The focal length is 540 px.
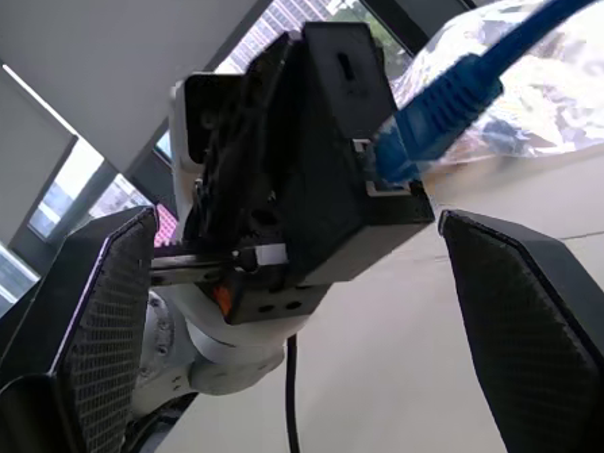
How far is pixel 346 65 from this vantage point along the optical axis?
0.11 meters

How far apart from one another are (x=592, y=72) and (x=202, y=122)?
396 millimetres

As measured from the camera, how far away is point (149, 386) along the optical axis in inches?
9.38

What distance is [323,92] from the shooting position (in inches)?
4.28

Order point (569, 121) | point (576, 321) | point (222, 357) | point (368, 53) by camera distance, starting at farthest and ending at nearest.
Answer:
point (569, 121), point (222, 357), point (368, 53), point (576, 321)

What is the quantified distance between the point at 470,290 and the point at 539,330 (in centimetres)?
2.4

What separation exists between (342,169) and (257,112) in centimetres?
3.2

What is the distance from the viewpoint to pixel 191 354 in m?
0.24

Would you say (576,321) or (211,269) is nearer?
(576,321)

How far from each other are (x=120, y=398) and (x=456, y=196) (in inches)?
19.33

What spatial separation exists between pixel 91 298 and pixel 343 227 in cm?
5.6

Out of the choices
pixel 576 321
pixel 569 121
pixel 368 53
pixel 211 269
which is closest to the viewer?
pixel 576 321

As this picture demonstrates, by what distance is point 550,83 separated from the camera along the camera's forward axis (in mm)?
486

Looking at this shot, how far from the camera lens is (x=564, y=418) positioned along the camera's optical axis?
0.07 m

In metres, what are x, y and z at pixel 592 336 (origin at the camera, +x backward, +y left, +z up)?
(-0.066, -0.034, -0.013)

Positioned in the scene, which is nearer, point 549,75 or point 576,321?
point 576,321

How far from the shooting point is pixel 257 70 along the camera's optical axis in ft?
0.41

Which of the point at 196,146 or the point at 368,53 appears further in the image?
the point at 196,146

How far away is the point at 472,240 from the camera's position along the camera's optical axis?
95 millimetres

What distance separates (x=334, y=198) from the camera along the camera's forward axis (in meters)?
0.11

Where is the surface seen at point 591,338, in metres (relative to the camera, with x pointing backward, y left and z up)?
(-0.066, -0.034, -0.013)

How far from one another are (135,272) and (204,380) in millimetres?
165

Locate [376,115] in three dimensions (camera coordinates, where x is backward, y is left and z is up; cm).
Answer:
(-10.9, -1.5, 2.3)
